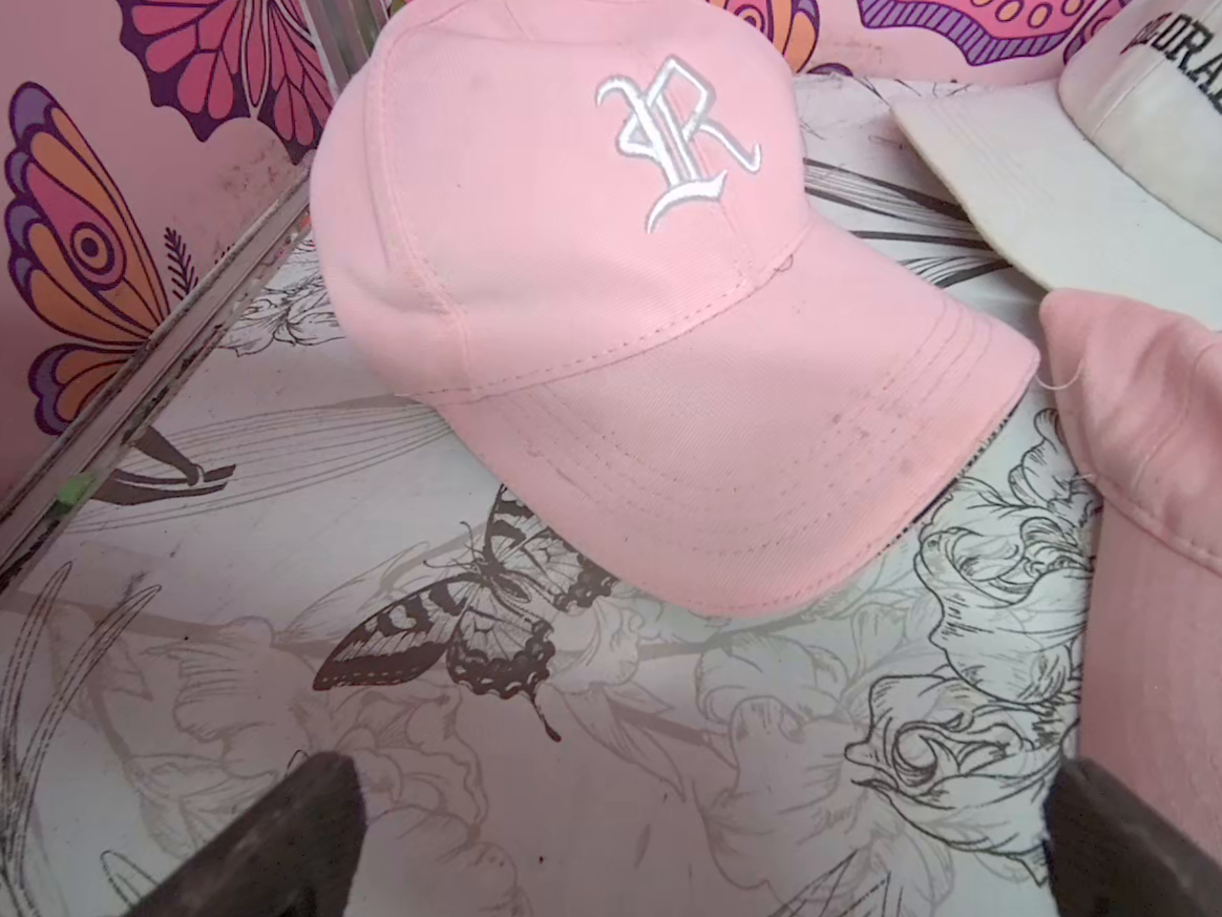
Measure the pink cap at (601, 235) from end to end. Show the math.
Actual span ≈ 19.6 cm
Endpoints: (389, 23), (898, 532)
Span in pixels = √((898 − 389)² + (532 − 23)²) = 720 px
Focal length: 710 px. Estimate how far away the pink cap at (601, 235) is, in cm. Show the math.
Depth = focal length × actual span / span in pixels = 710 × 19.6 / 720 = 19.3 cm
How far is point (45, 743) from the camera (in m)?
0.176
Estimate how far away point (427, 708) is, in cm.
17.9
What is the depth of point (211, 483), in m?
0.225
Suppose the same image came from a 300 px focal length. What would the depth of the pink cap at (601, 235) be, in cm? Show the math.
Depth = focal length × actual span / span in pixels = 300 × 19.6 / 720 = 8.2 cm
